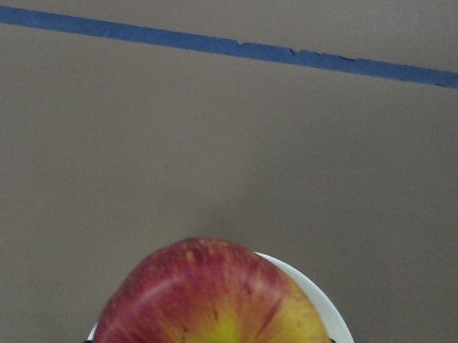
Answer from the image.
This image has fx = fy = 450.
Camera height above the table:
24.2 centimetres
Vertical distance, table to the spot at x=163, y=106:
0.0 centimetres
